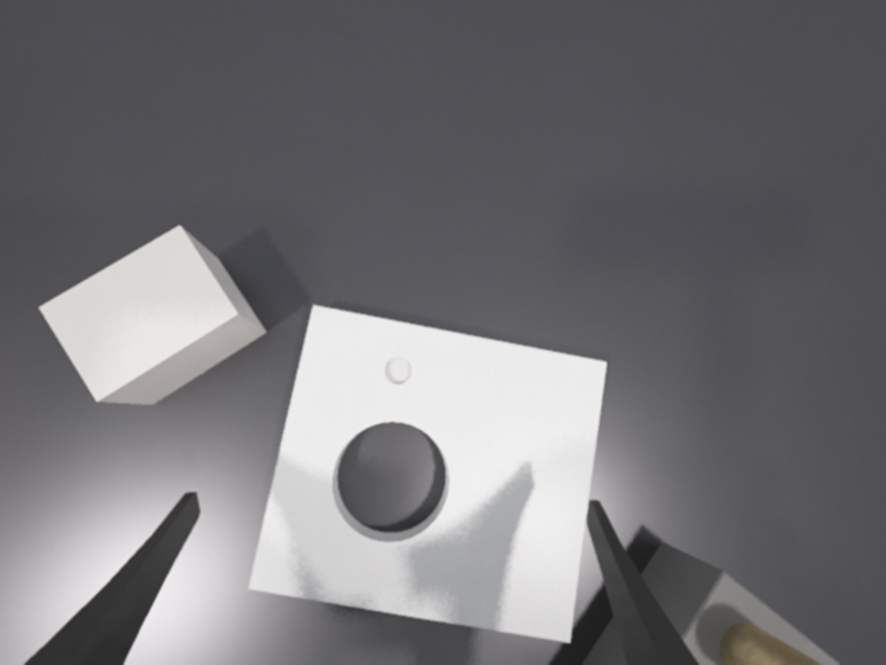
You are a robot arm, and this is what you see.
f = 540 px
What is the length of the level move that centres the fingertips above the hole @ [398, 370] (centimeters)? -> 3
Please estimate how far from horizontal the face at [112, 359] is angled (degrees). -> 0
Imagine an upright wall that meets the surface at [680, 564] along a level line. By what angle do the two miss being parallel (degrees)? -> 0
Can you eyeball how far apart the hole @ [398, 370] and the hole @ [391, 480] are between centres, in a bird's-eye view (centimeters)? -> 3
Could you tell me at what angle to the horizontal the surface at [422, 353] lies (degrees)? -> 0
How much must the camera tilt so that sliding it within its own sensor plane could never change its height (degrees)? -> 10
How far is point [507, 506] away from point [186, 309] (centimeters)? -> 10
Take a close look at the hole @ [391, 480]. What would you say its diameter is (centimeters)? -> 3
